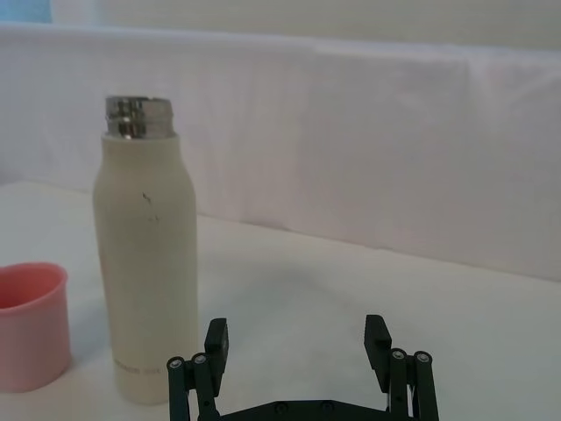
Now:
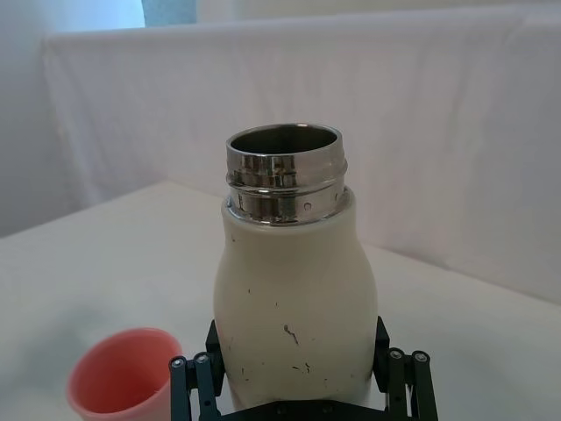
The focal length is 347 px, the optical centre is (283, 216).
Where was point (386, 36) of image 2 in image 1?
[226, 49]
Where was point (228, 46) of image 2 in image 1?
[89, 46]
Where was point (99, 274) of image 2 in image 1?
out of view
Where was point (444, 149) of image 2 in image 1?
[275, 135]
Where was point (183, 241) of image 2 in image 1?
[49, 229]
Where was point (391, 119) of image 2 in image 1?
[235, 113]
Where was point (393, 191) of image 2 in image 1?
[242, 171]
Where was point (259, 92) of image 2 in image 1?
[122, 90]
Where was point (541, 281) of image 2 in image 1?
[347, 227]
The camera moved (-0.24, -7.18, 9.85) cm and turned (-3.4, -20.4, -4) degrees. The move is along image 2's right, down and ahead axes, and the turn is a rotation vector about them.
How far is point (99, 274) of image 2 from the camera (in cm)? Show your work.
Match in image 1: out of view, so can't triangulate
Depth ~ 45.1 cm
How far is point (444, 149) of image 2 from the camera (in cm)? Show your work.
Match in image 1: (275, 135)
Lens distortion: small
With the camera's turn undone = (275, 135) rotated by (3.4, 20.4, 4) degrees = (411, 111)
Parallax in y = 111 - 149 = -38 px
Pixels from centre = 111 - 216 = -105 px
Depth = (focal length * move down - pixels from centre * move ahead) / parallax = (347 * (-7.18) - (-105) * 9.85) / (-38) = (-2491.46 - (-1034.25)) / (-38) = -1457.21 / (-38) = 38.3 cm
